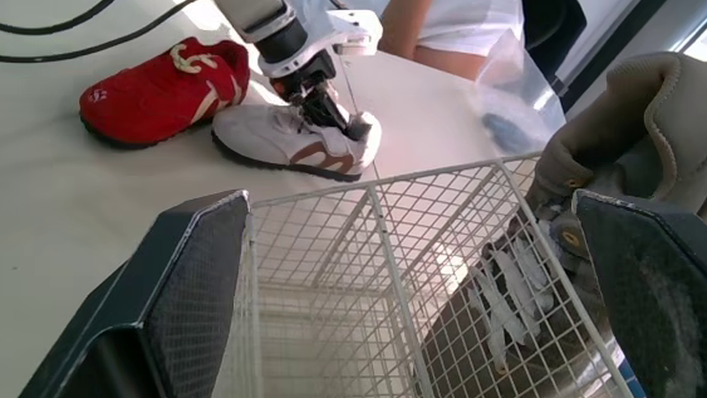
Would you mind estimating how wide the red shoe is? -> 0.067 metres
Give the true size of the red shoe along its longest axis. -> 0.156 metres
